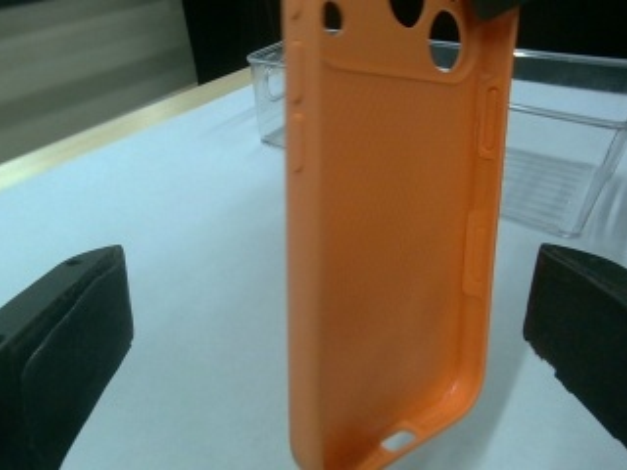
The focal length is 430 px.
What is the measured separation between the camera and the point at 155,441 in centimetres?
16.9

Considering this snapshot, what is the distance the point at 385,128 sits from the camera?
12.0cm

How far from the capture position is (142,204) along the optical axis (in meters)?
0.305

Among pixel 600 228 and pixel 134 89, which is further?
pixel 134 89

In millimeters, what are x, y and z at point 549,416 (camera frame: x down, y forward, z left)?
(74, 179, -96)

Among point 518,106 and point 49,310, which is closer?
point 49,310

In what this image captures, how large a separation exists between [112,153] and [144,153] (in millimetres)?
30

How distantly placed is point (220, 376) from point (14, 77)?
1.463m

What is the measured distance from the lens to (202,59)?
1371mm

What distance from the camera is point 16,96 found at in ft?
4.109

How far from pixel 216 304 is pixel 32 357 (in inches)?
6.73

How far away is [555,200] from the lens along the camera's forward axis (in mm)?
271

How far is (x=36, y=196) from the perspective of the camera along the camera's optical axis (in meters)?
0.318

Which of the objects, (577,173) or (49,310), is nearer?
(49,310)

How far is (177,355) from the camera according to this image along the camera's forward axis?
0.662 feet

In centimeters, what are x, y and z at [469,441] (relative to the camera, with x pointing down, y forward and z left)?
(8.1, 17.1, -6.1)

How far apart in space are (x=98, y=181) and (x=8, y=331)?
0.311 meters
